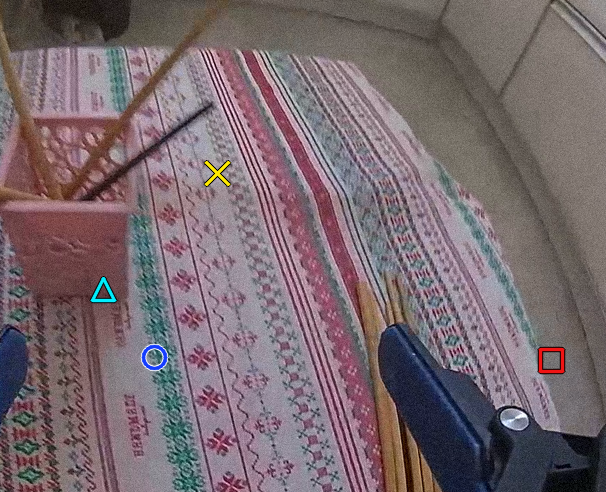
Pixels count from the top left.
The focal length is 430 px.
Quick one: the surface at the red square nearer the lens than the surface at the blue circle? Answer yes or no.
No
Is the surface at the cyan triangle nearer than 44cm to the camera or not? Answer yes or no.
Yes
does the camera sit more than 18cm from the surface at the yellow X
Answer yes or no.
Yes
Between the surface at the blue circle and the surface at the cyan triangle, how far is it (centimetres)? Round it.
6
